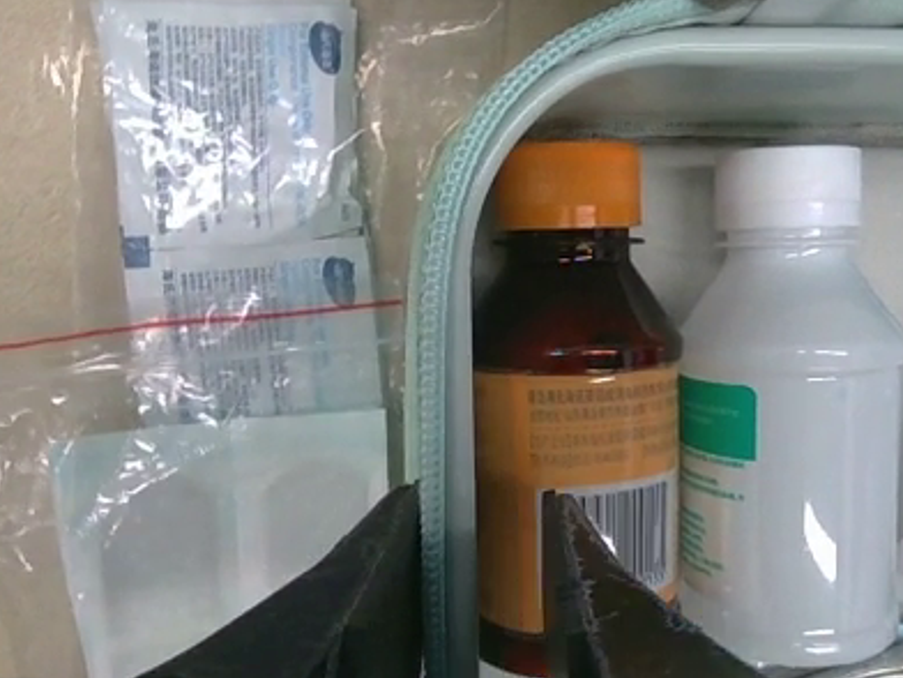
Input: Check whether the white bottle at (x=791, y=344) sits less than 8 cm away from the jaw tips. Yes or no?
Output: Yes.
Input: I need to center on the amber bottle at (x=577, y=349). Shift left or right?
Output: Right.
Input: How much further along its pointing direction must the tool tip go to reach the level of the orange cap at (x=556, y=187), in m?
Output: 0.050 m.
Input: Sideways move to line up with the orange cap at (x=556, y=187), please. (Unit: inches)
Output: Right by 0.5 in.
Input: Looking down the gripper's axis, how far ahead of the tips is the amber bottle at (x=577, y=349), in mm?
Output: 26 mm.
